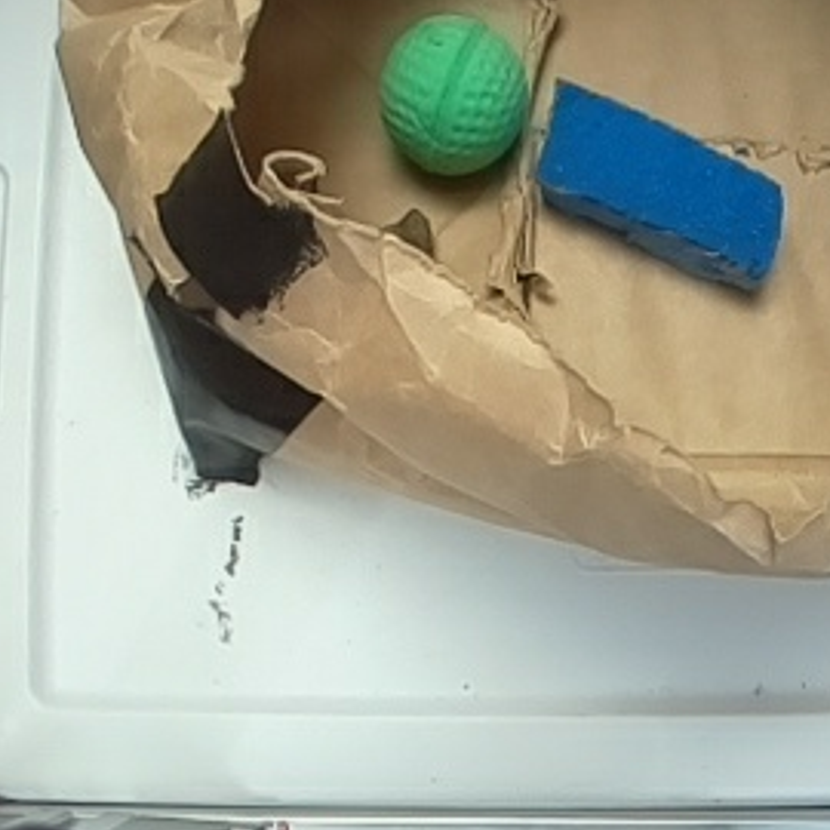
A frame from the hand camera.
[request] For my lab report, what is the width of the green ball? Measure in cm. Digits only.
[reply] 3.9
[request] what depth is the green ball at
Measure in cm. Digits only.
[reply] 25.7
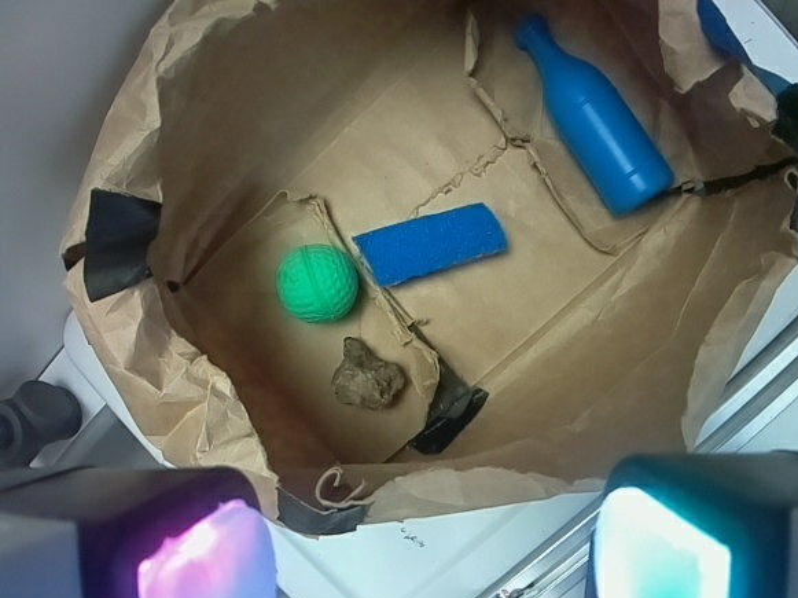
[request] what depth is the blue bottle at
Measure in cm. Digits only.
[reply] 21.1
